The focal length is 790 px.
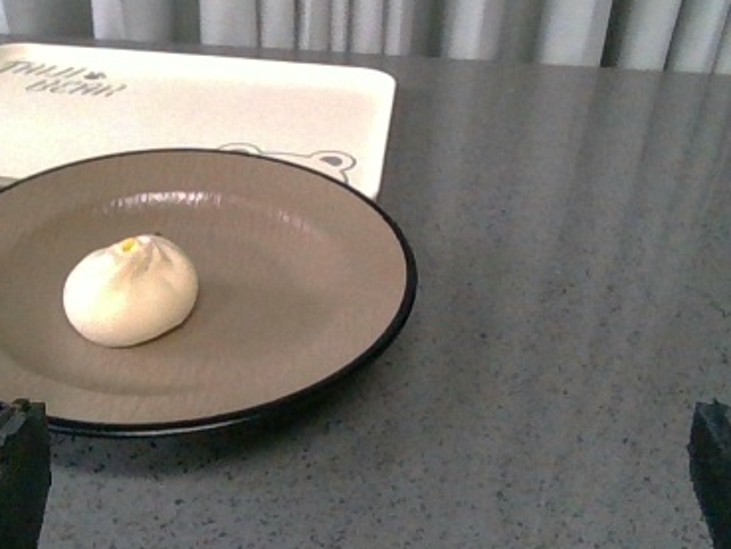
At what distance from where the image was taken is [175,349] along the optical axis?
1.081ft

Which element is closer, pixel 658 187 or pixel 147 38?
pixel 658 187

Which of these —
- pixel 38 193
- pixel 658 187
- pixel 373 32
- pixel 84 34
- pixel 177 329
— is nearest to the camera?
pixel 177 329

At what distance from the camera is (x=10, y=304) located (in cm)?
33.8

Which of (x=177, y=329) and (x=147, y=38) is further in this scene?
(x=147, y=38)

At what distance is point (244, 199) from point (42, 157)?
202 mm

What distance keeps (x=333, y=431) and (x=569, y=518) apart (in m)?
0.095

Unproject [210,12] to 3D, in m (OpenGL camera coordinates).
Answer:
(-0.151, 0.256, -0.752)

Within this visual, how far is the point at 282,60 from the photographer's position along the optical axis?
733 mm

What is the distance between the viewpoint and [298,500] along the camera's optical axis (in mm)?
296

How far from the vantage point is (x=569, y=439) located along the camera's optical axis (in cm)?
33.5

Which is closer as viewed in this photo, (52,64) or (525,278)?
(525,278)

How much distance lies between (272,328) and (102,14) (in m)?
0.540

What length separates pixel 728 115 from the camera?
0.672 metres

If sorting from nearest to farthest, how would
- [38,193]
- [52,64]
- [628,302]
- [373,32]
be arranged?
1. [38,193]
2. [628,302]
3. [52,64]
4. [373,32]

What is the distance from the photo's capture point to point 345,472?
0.309m

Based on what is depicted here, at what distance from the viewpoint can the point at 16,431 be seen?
8.7 centimetres

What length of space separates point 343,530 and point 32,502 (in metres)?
0.207

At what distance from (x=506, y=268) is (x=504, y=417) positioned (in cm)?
12.2

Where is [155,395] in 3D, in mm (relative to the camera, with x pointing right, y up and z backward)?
(-82, -47, -301)

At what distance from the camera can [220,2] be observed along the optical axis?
74.1 cm

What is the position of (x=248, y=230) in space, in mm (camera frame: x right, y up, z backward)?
(-61, 23, -409)

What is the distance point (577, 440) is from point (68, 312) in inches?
8.66
